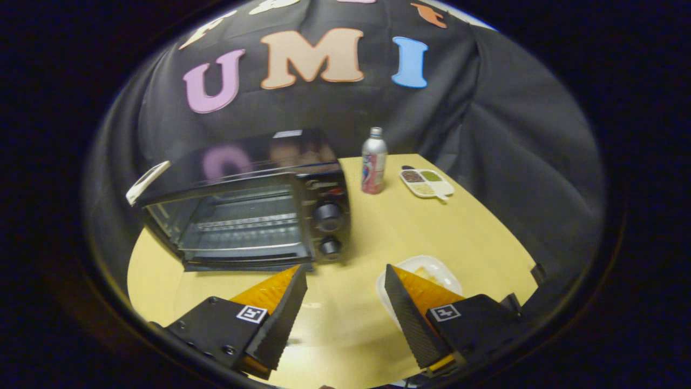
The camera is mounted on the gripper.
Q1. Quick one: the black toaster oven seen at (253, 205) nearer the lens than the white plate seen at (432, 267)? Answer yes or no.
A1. No.

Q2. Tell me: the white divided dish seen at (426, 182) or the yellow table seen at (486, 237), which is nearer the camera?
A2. yellow table

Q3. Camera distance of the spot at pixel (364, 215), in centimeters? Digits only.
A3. 40.7

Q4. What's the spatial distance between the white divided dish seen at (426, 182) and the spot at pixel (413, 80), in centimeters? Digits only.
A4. 50.2

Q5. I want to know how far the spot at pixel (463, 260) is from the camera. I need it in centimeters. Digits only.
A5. 29.1

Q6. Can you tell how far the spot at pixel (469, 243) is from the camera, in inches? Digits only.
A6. 12.8

